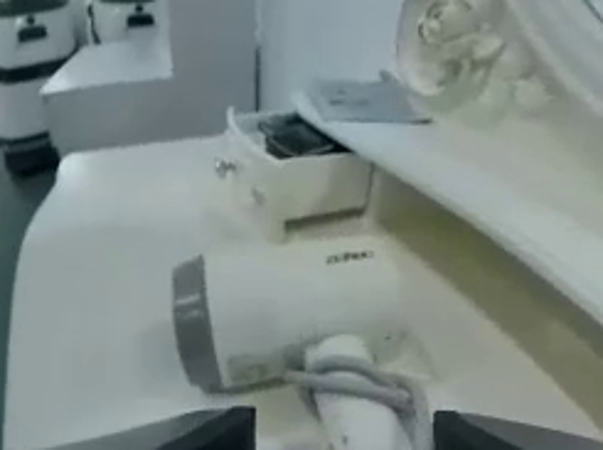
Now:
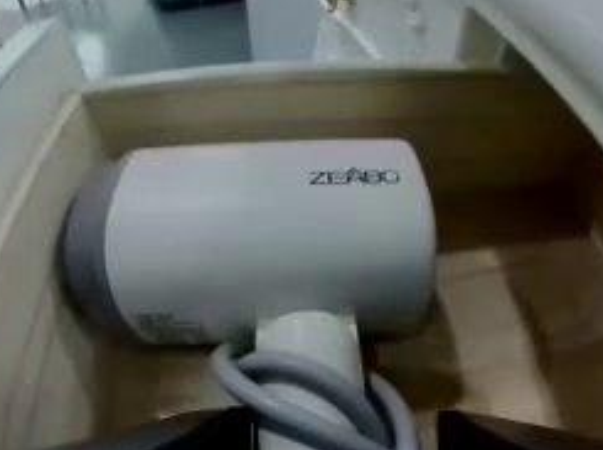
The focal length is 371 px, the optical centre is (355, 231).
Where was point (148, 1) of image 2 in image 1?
[4, 164]
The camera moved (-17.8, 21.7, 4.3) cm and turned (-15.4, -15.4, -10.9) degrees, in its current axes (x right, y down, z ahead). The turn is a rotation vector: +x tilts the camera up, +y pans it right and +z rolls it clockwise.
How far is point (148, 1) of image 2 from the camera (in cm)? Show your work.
Same point in image 1: (4, 164)
Lens distortion: too large to triangulate
Depth ≈ 211.0 cm
